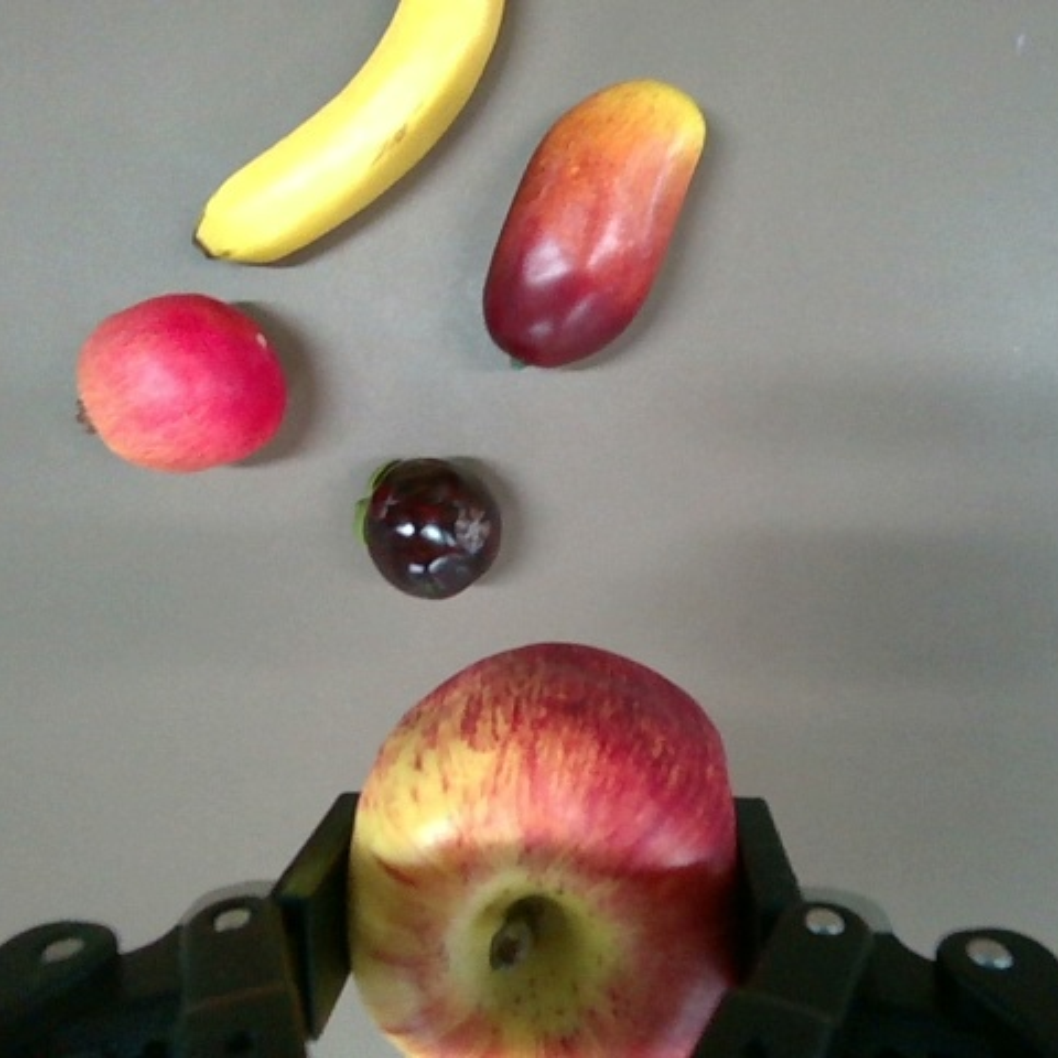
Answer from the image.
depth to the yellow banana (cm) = 33.2
